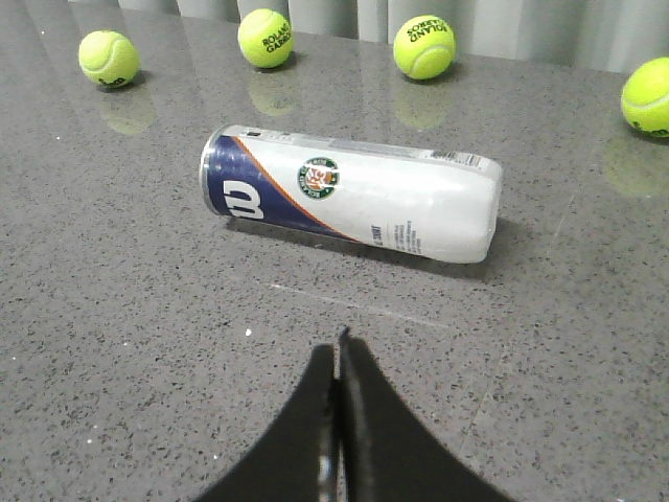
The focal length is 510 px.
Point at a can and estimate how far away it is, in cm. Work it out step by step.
Position in the image: (414, 201)
Opposite edges: (200, 170), (497, 213)
Apparent size = √((497 − 200)² + (213 − 170)²) = 300 px
Real size ≈ 21.0 cm
Distance from the camera = focal length × real size ÷ apparent size = 510 × 21.0 ÷ 300 = 35.7 cm
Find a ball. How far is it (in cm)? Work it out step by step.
Position in the image: (423, 46)
Opposite edges: (393, 47), (455, 47)
Apparent size = 455 − 393 = 62 px
Real size ≈ 6.7 cm
Distance from the camera = focal length × real size ÷ apparent size = 510 × 6.7 ÷ 62 = 55.1 cm
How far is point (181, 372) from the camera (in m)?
0.312
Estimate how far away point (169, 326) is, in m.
0.341
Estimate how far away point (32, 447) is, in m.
0.283
